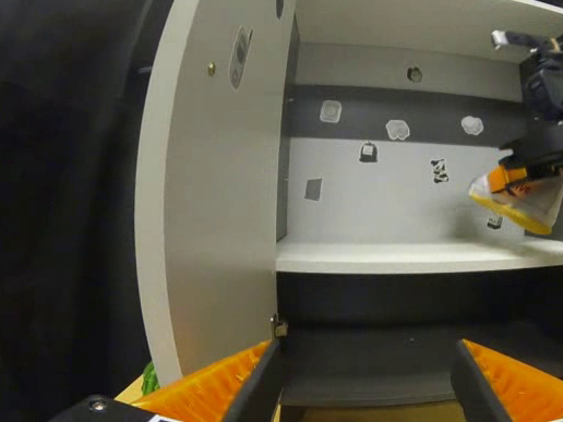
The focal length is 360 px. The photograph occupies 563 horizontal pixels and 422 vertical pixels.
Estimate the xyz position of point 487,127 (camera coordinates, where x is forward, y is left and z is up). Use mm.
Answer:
(608, -418, 199)

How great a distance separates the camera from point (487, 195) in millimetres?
386

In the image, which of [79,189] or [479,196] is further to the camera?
[79,189]

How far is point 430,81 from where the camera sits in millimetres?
620

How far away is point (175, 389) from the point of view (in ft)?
0.355

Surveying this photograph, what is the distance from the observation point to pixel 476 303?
1.946 feet

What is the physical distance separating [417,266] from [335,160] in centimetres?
34.9

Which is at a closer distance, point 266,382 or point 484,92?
point 266,382

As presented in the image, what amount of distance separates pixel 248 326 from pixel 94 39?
73.9 cm

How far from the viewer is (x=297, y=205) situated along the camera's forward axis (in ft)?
2.213

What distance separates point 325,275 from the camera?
63.7cm

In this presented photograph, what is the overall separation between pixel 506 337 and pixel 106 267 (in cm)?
85.7

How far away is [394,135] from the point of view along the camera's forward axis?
2.097ft

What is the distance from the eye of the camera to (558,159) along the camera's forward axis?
240mm

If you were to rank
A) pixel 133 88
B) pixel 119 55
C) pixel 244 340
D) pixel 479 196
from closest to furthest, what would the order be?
pixel 244 340
pixel 479 196
pixel 119 55
pixel 133 88

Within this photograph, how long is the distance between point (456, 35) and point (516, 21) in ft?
0.424

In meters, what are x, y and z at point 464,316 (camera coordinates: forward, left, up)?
(0.595, -0.351, -0.248)

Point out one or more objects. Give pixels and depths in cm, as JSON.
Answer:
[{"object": "open shoe cabinet", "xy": [423, 11], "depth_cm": 45.9}]
